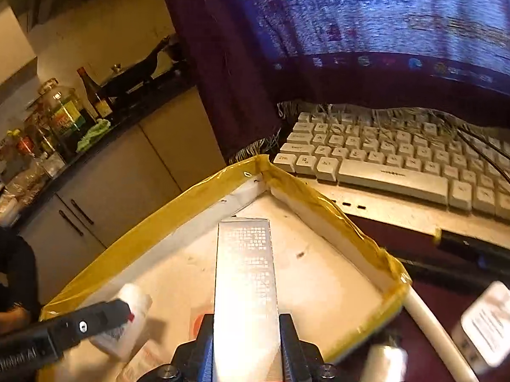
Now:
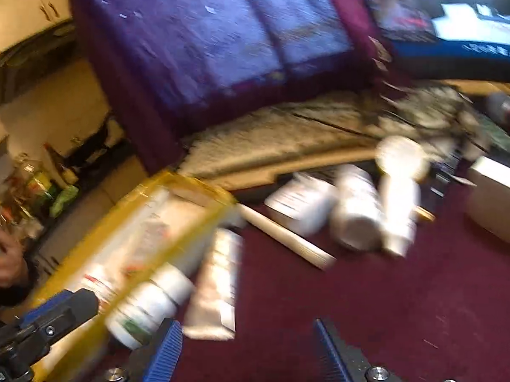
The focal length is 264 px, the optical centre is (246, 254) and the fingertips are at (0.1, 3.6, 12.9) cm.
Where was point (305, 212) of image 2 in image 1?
[498, 355]
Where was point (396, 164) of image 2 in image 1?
out of view
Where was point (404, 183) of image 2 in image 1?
out of view
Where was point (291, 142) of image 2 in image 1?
[458, 183]
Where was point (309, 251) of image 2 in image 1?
out of view
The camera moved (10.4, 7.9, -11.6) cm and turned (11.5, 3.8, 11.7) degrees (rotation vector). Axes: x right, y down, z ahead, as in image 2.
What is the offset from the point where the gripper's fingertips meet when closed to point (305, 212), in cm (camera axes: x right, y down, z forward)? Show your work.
In image 1: (498, 355)
Lens distortion: too large to triangulate
Depth ≈ 20.4 cm
Right of the camera ≈ 4.7 cm
Down from the camera ≈ -3.3 cm
From the fingertips = (right, down, depth) - fingertips = (4.7, -3.3, 20.4) - (0.1, 3.6, 12.9) = (4.6, -6.9, 7.5) cm
Would closing now pinch that exact spot? no
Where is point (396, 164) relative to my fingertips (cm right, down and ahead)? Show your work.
In image 1: out of view, so can't triangulate
Depth ≈ 17.6 cm
Right of the camera ≈ 11.9 cm
Down from the camera ≈ -7.1 cm
From the fingertips = (right, down, depth) - fingertips = (11.9, -7.1, 17.6) - (0.1, 3.6, 12.9) = (11.8, -10.7, 4.7) cm
Would closing now pinch that exact spot? no
